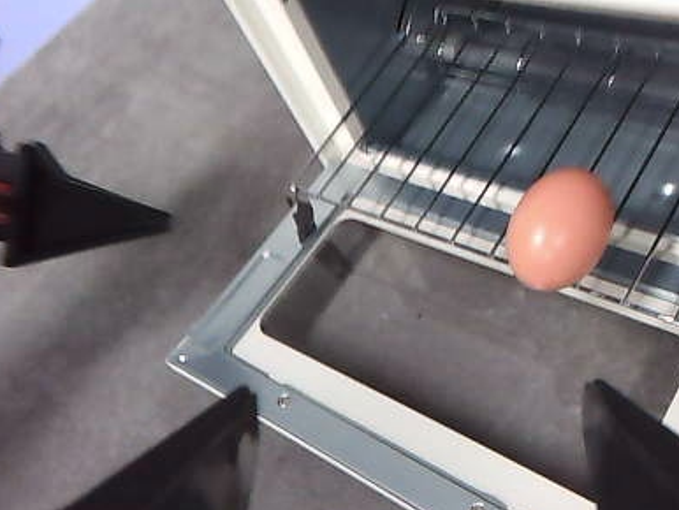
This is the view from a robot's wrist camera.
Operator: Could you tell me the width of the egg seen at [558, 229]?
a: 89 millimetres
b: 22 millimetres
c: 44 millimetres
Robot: c
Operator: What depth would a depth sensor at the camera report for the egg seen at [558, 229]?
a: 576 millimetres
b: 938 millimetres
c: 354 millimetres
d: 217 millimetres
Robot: c
